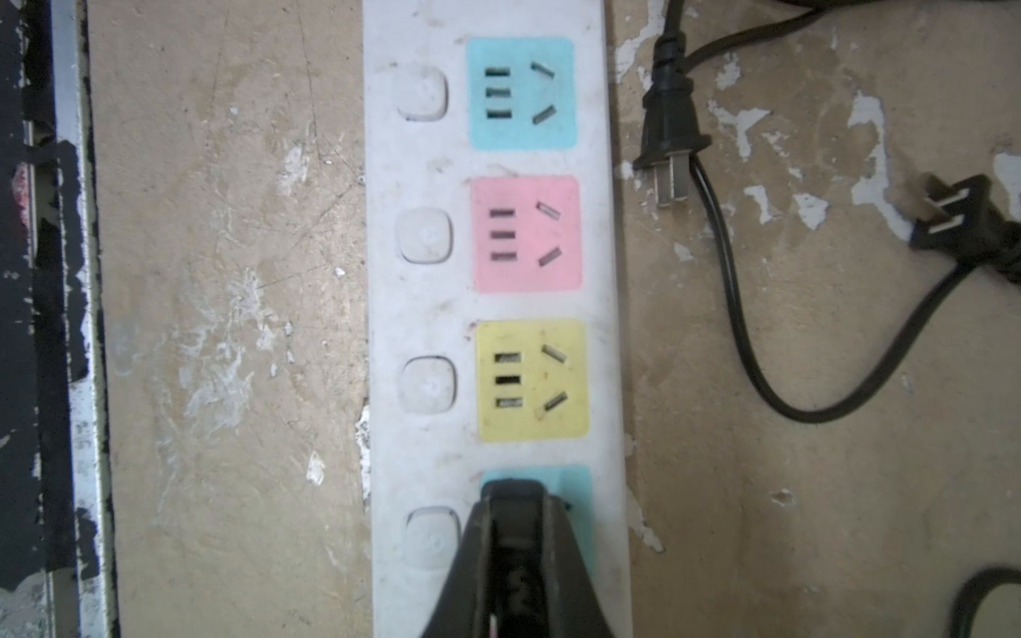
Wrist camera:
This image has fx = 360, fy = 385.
Query: Before I pick it up, is the yellow socket at (x=531, y=382) wider than 1.9 centimeters?
Result: Yes
Query: Any idea how wide the blue socket at (x=520, y=94) is? In cm, please. A rough figure will do. Tell me briefly.
Result: Looks like 4 centimeters.
Query: Estimate the distance between the camera and the blue socket at (x=520, y=94). In cm, please. A rough figure will do. Tell me briefly.
Result: Depth: 12 centimeters.
Query: i need the depth for the loose plug at (x=669, y=139)
In cm, please. A rough figure will do. Tell me briefly.
Result: 12 centimeters or so.
